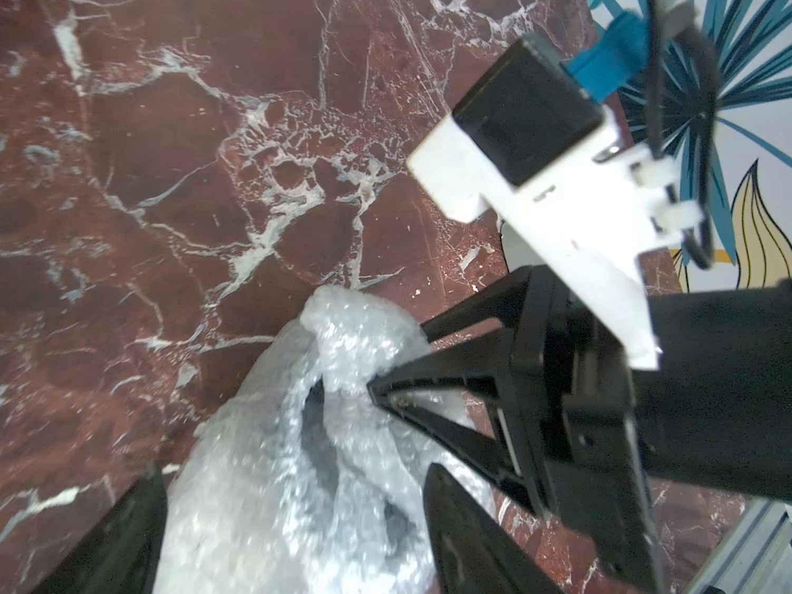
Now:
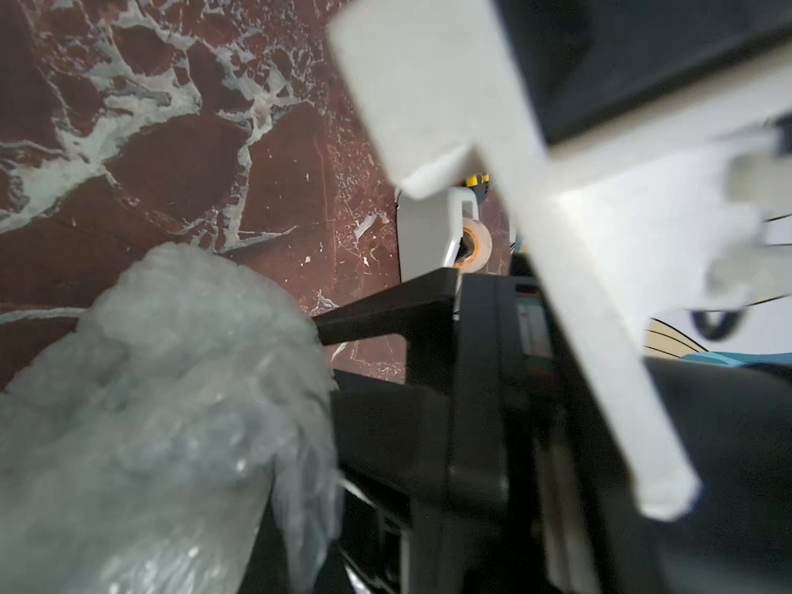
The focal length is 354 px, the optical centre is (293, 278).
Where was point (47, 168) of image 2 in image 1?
[245, 255]
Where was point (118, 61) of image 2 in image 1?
[275, 185]
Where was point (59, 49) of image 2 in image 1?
[246, 189]
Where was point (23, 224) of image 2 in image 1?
[236, 289]
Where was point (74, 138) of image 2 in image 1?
[257, 235]
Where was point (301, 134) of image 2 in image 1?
[399, 198]
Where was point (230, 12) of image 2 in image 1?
[337, 132]
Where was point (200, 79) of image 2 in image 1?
[322, 181]
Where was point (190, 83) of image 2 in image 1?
[316, 185]
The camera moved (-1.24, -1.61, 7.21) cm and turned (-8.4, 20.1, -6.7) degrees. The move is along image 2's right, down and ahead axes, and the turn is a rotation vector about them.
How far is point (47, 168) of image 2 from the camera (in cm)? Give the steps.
Match in image 1: (245, 255)
Lens distortion: small
Corrected for the turn = (245, 255) rotated by (8.4, -20.1, 6.7) degrees = (110, 181)
Disparity in x = 110 - 47 = 63 px
Pixels from centre = 110 - 293 = -183 px
Depth = (focal length * move right - pixels from centre * move ahead) / disparity = (354 * (-1.24) - (-183) * 7.21) / 63 = (-438.96 - (-1319.43)) / 63 = 880.47 / 63 = 14.0 cm
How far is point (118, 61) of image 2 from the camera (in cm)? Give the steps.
Match in image 1: (275, 185)
Lens distortion: small, but non-square pixels can throw off triangulation
Depth by eye ~ 15.5 cm
